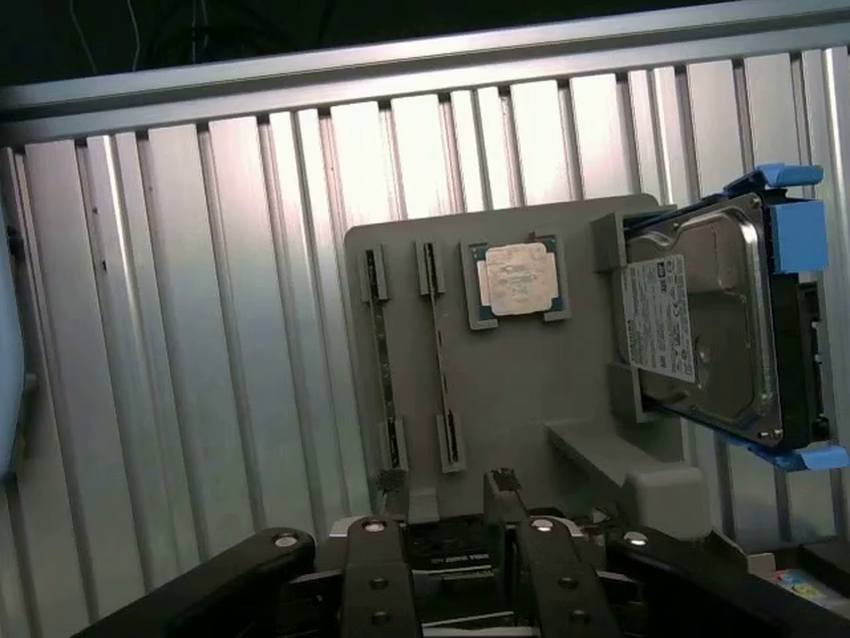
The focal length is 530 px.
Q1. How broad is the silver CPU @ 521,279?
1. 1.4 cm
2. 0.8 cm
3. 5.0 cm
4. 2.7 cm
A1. 3. 5.0 cm

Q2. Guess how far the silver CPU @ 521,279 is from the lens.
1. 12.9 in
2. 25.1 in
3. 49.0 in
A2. 1. 12.9 in

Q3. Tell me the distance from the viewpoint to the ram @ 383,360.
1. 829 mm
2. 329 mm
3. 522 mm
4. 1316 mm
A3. 2. 329 mm

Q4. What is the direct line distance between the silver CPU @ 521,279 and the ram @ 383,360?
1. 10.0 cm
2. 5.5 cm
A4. 1. 10.0 cm

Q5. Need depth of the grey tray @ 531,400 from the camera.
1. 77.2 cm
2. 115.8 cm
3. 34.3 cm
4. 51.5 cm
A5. 3. 34.3 cm

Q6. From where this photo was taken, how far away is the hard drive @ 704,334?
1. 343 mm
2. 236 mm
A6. 2. 236 mm

